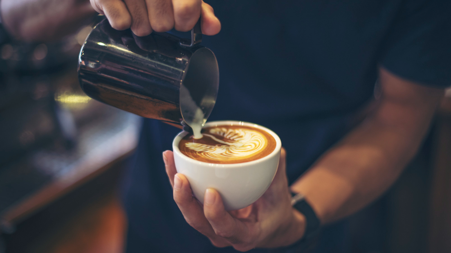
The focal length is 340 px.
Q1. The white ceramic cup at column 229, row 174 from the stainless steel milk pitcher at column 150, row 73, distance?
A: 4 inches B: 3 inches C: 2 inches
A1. A

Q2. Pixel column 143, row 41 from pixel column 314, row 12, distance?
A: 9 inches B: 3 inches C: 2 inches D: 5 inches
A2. A

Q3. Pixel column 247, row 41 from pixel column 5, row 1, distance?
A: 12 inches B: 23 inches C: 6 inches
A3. A

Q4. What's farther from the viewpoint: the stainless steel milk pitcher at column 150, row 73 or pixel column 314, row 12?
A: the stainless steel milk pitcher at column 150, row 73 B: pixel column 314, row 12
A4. B

